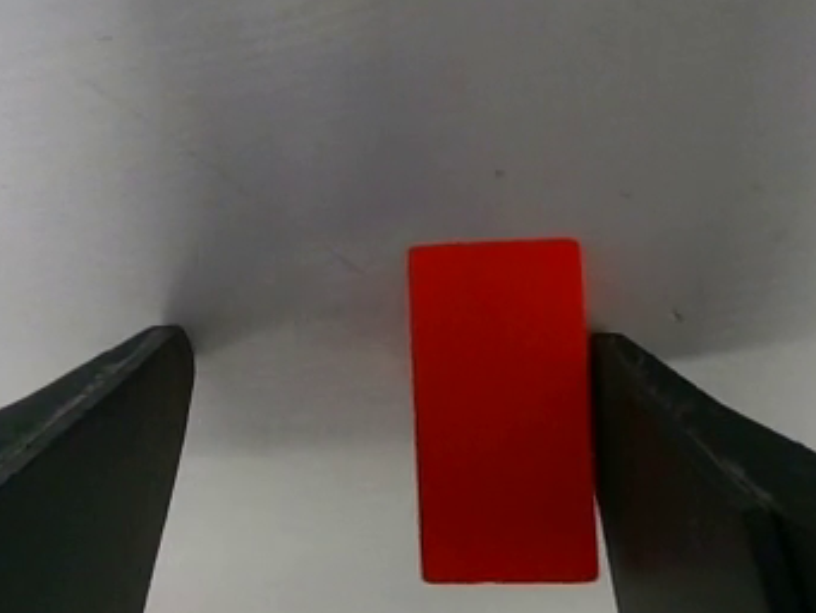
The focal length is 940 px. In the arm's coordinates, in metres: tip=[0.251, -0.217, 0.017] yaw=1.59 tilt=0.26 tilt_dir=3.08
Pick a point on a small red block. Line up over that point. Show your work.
Small red block: pixel (501, 322)
Going straight down, the gripper lands at: (384, 347)
Offset right in the image: about 0.016 m
Offset up in the image: about 0.013 m
Image right, in the arm's axes = (cos(yaw), sin(yaw)) = (cos(1.59), sin(1.59)) = (-0.019, 1.000)
Image up, in the arm's axes = (-sin(yaw), cos(yaw)) = (-1.000, -0.019)
Move = offset right * image right + offset up * image up = 0.016 * (-0.019, 1.000) + 0.013 * (-1.000, -0.019) = (-0.013, 0.016) m
Target = tip + move = (0.251, -0.217) + (-0.013, 0.016) = (0.238, -0.201) m
Distance to move = sqrt((-0.013)^2 + 0.016^2) = 0.021 m
Lined up before the move (within 0.02 m)? 0.021 >= 0.02, so no
